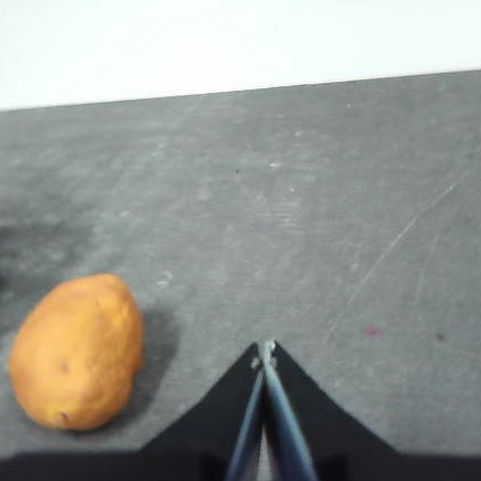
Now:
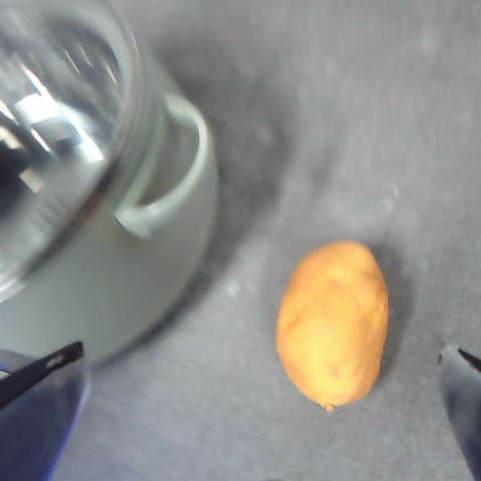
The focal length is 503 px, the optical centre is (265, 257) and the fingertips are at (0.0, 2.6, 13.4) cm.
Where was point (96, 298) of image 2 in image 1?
out of view
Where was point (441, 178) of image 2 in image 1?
[207, 263]
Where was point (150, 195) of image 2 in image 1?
out of view
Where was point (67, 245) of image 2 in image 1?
out of view
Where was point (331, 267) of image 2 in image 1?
[79, 284]
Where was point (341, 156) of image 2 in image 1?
[124, 259]
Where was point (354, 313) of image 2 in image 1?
[91, 308]
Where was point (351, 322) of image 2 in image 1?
[87, 314]
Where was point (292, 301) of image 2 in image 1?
[32, 318]
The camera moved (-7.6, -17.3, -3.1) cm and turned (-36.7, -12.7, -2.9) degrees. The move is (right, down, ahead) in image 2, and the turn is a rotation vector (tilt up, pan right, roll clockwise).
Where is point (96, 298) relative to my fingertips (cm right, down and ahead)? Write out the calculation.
Same point in image 1: out of view, so can't triangulate
Depth ≈ 26.9 cm
Right of the camera = (x - centre x) * depth / focal length = (96 - 265) * 26.9 / 503 = -9.0 cm
Down from the camera = (y - centre y) * depth / focal length = (298 - 257) * 26.9 / 503 = 2.2 cm
Offset = (right, down, depth) - fingertips = (-9.0, 2.2, 26.9) - (0.0, 2.6, 13.4) = (-9.0, -0.4, 13.5) cm
Is that point where the fingertips would close? no
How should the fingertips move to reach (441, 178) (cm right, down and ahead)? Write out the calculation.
Same point in image 1: (207, 263)
Lens distortion: small
Corrected for the turn = (207, 263) rotated by (36.7, 12.7, 2.9) degrees = (332, -111)
Parallax in y = -111 - 178 = -289 px
Pixels from centre = -111 - 257 = -368 px
Depth = (focal length * move down - pixels from centre * move ahead) / parallax = (503 * (-17.3) - (-368) * (-3.1)) / (-289) = (-8701.9 - 1140.8) / (-289) = -9842.7 / (-289) = 34.1 cm
Right of the camera = (x - centre x) * depth / focal length = (441 - 265) * 34.1 / 503 = 11.9 cm
Down from the camera = (y - centre y) * depth / focal length = (178 - 257) * 34.1 / 503 = -5.4 cm
Offset = (right, down, depth) - fingertips = (11.9, -5.4, 34.1) - (0.0, 2.6, 13.4) = (11.9, -8.0, 20.7) cm
Is that point where the fingertips would close? no
